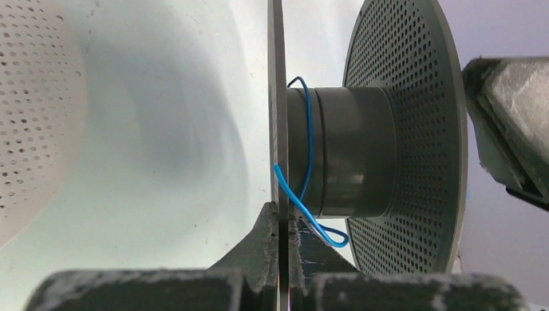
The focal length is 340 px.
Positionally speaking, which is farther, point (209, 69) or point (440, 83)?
point (209, 69)

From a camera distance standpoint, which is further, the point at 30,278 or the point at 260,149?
the point at 260,149

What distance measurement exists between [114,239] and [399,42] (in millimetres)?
228

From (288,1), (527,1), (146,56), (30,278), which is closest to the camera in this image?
(30,278)

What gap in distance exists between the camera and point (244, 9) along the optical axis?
0.398 metres

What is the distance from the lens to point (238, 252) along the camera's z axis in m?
0.090

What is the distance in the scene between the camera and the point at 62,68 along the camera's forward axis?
18.6cm

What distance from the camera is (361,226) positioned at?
20.6 cm

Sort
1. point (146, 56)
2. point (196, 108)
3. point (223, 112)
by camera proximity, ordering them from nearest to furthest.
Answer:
point (146, 56), point (196, 108), point (223, 112)

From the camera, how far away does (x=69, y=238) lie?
0.757 ft

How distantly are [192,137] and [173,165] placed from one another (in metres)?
0.033

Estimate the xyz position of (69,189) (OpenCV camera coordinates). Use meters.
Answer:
(-0.139, 0.023, 0.237)

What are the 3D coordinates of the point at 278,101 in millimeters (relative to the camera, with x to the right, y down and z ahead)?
(1, -18, 116)

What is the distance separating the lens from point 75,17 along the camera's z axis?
26.1cm

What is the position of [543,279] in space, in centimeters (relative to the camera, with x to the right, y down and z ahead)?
(56.7, 26.0, 68.3)

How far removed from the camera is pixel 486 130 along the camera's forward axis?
0.133 m

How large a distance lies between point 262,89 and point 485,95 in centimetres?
29.8

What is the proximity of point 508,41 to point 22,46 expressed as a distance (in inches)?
30.25

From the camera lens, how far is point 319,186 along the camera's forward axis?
0.558 ft

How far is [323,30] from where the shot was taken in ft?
1.697

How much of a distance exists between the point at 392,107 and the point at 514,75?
63 millimetres

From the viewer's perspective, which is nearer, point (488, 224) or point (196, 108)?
point (196, 108)

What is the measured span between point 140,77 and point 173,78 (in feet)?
0.102
